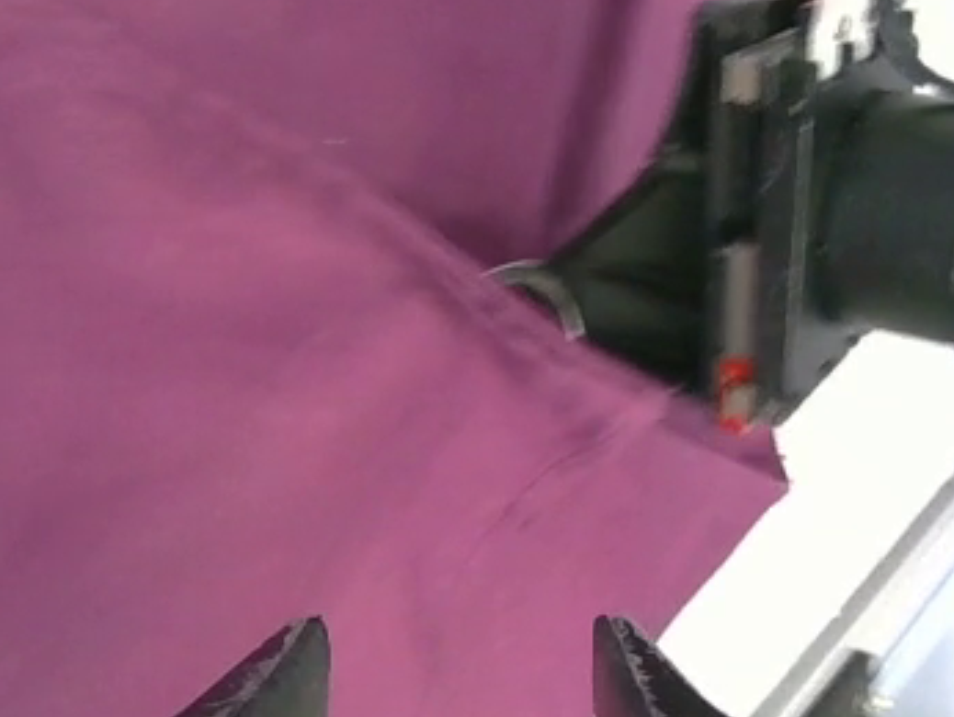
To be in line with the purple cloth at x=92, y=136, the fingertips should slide 8 cm to the left.
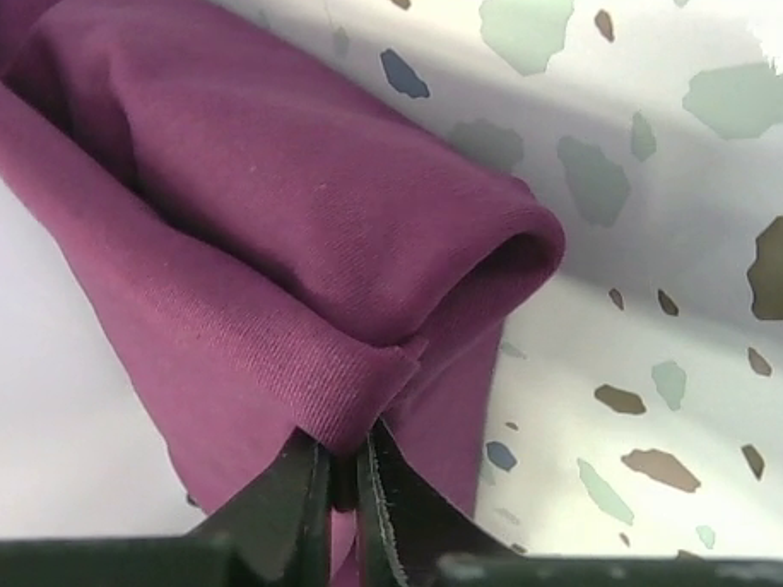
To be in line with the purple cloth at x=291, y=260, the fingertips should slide 1 cm to the left.
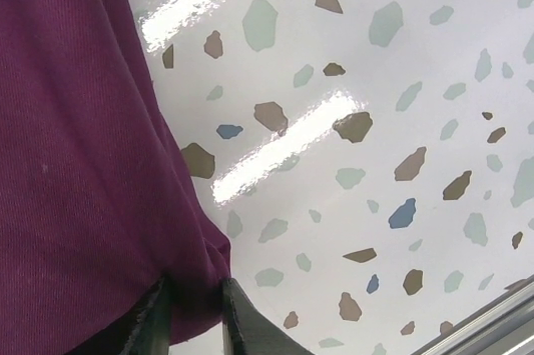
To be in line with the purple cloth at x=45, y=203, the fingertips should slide 6 cm to the left.
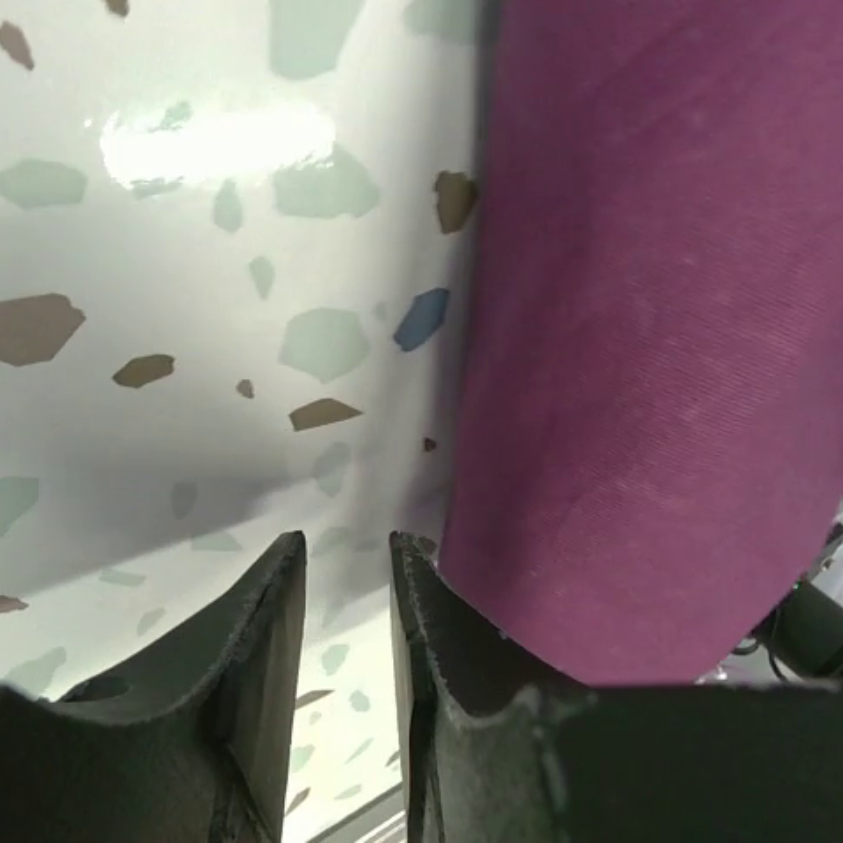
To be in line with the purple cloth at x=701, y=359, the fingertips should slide 6 cm to the right.
